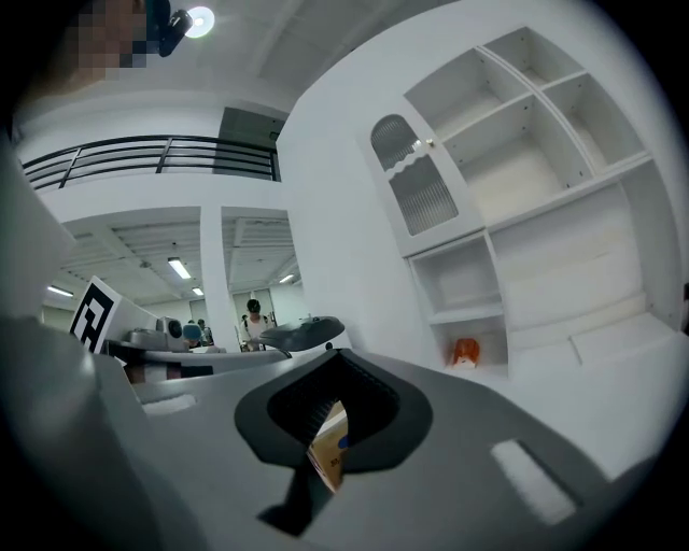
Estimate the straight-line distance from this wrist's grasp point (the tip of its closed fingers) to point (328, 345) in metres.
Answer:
0.841

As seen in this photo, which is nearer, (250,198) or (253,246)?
(250,198)

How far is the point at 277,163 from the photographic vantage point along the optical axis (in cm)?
204.0

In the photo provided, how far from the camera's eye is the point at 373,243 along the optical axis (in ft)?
3.122

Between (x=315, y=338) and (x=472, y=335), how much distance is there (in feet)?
2.517

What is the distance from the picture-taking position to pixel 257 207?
1585mm

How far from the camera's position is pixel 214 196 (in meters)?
1.285

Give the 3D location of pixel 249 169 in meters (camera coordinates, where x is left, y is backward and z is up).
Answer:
(1.269, -1.801, 1.393)

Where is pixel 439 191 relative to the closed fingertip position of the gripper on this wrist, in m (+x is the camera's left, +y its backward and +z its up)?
(-0.308, -0.327, 0.308)

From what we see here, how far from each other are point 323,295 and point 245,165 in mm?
2094

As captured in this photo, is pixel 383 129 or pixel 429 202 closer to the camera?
pixel 429 202

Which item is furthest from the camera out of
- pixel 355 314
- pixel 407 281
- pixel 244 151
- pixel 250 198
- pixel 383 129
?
pixel 244 151

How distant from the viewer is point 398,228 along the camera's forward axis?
563 mm

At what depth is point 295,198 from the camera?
5.321 feet

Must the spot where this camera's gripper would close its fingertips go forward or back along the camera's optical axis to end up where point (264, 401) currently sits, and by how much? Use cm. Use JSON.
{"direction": "back", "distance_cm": 5.4}

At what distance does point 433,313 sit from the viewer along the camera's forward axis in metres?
0.563

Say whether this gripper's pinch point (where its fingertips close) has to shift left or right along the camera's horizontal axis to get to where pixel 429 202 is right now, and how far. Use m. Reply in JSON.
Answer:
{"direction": "right", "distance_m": 0.284}

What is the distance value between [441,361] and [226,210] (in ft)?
6.788

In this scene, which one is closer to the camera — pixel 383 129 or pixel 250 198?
pixel 383 129

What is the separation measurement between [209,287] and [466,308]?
1673 mm

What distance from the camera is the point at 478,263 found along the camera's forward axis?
1.808 feet

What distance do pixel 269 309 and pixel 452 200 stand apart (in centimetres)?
584.5

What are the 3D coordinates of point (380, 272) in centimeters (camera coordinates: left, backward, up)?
(-21.8, -93.6, -0.2)

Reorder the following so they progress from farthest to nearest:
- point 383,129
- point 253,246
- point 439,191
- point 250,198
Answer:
1. point 253,246
2. point 250,198
3. point 383,129
4. point 439,191

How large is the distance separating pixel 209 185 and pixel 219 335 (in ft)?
4.756

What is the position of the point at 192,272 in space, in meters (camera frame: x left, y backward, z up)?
(3.307, -2.805, -0.008)

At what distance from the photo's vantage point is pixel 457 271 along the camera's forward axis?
0.623 meters
